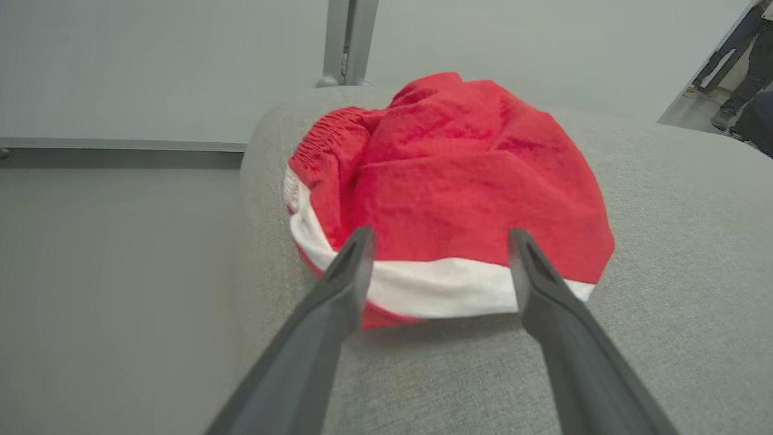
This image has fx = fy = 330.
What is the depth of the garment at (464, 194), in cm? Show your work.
Physical span: about 17.0 cm
Endpoints: (291, 226), (591, 172)
Span in pixels = sqrt((591 - 291)^2 + (226 - 172)^2) = 305 px
Depth = focal length * physical span / span in pixels = 330 * 17.0 / 305 = 18.4 cm
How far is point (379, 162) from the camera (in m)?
0.184
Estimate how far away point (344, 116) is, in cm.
19.9
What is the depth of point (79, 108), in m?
0.511
